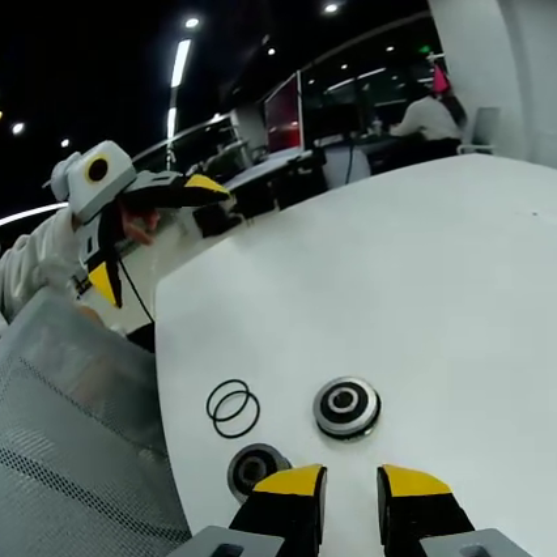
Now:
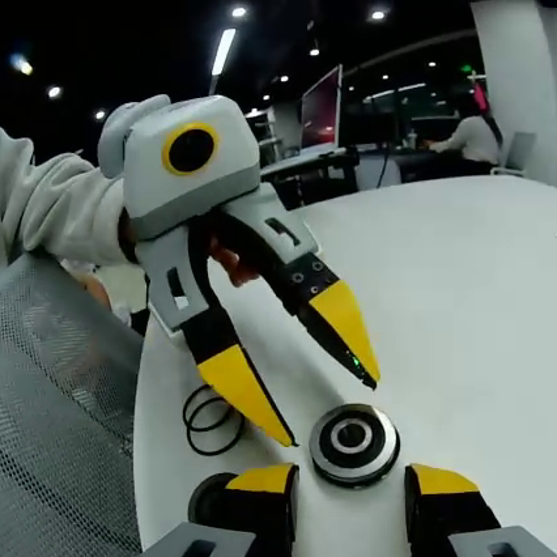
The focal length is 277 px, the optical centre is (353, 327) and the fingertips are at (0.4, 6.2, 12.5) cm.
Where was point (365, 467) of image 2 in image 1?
[355, 421]
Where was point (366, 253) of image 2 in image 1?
[342, 250]
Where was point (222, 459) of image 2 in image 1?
[246, 439]
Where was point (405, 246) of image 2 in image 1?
[376, 240]
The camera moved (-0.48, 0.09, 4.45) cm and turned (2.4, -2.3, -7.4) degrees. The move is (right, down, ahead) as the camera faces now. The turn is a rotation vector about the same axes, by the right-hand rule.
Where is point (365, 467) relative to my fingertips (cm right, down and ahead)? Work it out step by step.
In image 1: (355, 421)
Lens distortion: too large to triangulate
Estimated depth ≈ 11.0 cm
Right of the camera ≈ 0.5 cm
Down from the camera ≈ 6.2 cm
From the fingertips = (right, down, depth) - fingertips = (0.5, 6.2, 11.0) - (0.4, 6.2, 12.5) = (0.1, 0.0, -1.5) cm
Between the fingers? yes
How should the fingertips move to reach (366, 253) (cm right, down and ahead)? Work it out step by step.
In image 1: (342, 250)
Lens distortion: small
Corrected for the turn = (342, 250) rotated by (-2.4, 2.3, 7.4) degrees = (362, 262)
Shift in y = 262 - 253 = 9 px, too small to triangulate
Estimated depth ≈ 32.5 cm
Right of the camera ≈ 1.6 cm
Down from the camera ≈ -8.9 cm
From the fingertips = (right, down, depth) - fingertips = (1.6, -8.9, 32.5) - (0.4, 6.2, 12.5) = (1.2, -15.1, 20.0) cm
Between the fingers? no
